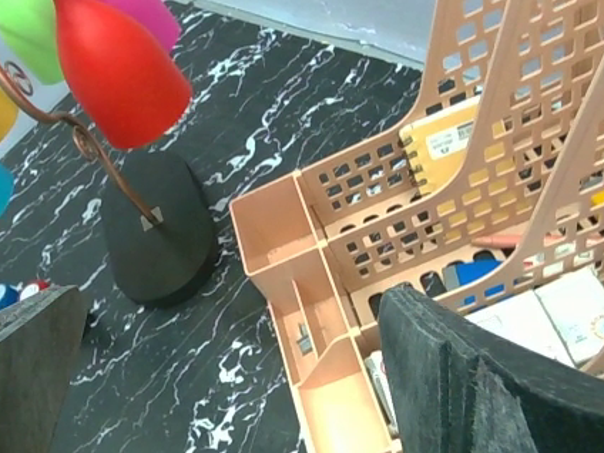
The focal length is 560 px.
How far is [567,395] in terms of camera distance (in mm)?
77

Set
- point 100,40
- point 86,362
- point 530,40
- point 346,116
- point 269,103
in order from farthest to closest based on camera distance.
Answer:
point 269,103 → point 346,116 → point 86,362 → point 100,40 → point 530,40

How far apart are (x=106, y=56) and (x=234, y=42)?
0.43 meters

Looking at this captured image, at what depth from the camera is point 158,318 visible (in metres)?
0.56

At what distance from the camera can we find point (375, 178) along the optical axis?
0.52 metres

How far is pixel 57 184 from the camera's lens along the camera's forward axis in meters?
0.74

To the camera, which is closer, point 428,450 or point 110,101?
point 428,450

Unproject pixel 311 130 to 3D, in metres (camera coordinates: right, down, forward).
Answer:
(0.010, -0.109, 0.641)

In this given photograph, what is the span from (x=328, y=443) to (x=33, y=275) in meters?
0.44

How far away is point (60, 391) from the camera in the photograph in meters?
0.13

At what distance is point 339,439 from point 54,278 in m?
0.41

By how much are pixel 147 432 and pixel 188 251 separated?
18.0cm

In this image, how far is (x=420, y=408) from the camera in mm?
119

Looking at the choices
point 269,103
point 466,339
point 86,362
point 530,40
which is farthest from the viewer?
point 269,103

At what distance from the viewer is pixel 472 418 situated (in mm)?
94

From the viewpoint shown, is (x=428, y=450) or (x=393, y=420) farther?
(x=393, y=420)

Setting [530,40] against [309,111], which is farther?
[309,111]

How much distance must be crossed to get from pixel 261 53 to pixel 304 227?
1.051 feet

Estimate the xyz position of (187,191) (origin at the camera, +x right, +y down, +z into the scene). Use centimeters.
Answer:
(-13.0, -3.9, 62.4)

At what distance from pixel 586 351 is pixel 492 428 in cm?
31.7

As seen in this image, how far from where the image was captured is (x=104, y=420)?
0.51 metres

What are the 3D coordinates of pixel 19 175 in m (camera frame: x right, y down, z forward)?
(-0.415, -0.074, 0.789)

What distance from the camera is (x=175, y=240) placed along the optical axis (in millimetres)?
586
